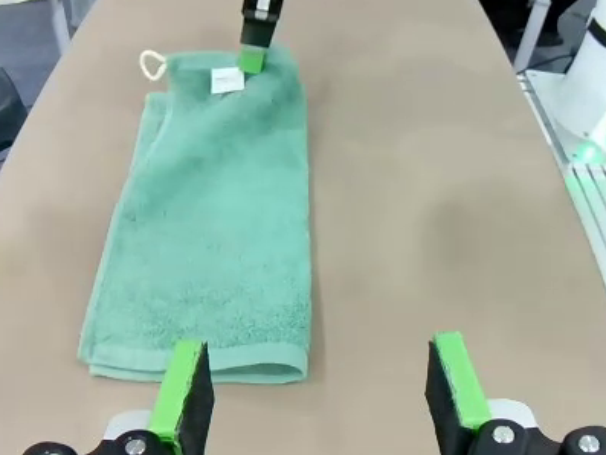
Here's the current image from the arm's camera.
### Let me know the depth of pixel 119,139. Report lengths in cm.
55.7 centimetres

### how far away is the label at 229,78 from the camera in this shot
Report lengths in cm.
52.4 centimetres

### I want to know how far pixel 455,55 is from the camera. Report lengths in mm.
699 millimetres

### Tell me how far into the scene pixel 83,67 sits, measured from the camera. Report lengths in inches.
25.2 inches

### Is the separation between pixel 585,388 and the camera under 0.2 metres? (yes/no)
No

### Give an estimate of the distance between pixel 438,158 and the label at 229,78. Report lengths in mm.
229 millimetres

